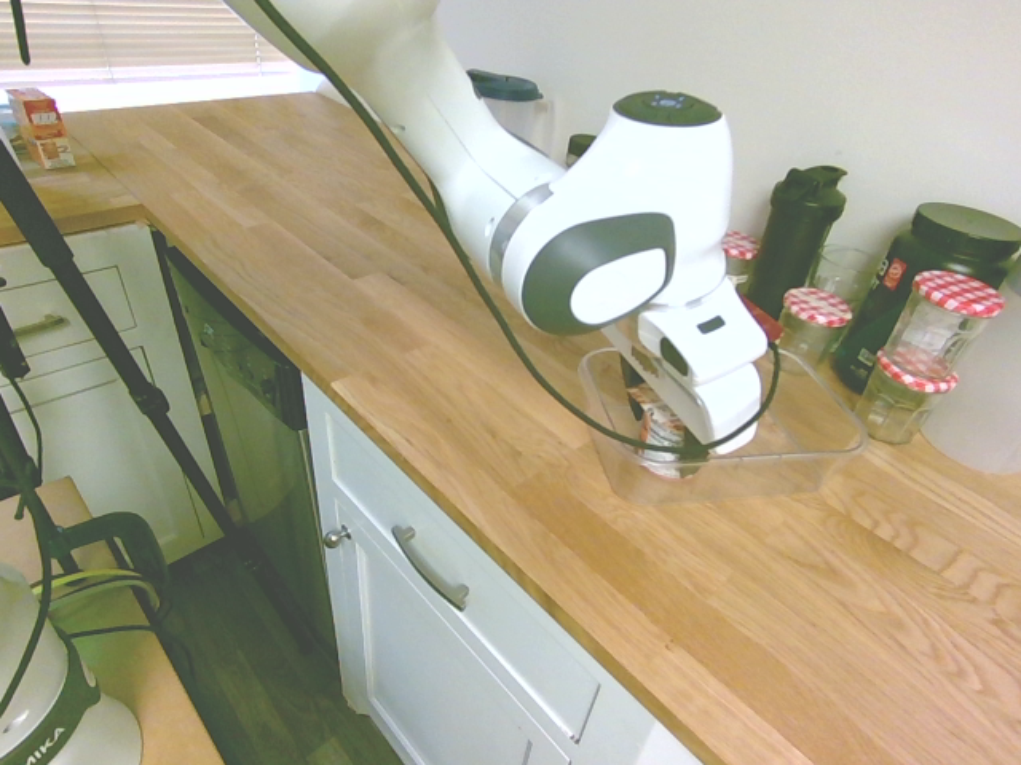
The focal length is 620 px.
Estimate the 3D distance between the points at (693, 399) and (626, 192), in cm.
18.8
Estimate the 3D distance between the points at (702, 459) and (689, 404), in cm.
10.1
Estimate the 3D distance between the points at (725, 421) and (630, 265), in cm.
15.7
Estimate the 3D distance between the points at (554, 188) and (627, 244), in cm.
6.1
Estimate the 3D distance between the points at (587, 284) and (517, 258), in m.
0.047
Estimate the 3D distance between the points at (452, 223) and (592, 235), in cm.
13.2
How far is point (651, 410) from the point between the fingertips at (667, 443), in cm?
4.1
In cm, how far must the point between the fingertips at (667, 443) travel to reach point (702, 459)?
6.0
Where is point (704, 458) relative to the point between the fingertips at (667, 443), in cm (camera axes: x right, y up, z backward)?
2.0, -0.8, 5.8
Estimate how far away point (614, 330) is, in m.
0.591
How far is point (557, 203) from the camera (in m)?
0.385
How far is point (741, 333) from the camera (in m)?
0.451
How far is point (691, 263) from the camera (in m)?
0.431
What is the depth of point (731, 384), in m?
0.458
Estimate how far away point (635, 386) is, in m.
0.620
